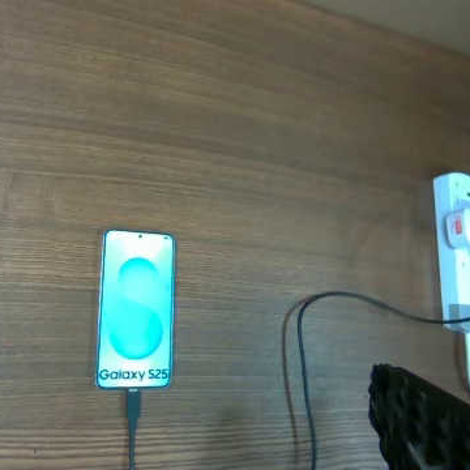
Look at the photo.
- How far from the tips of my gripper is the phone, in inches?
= 12.1
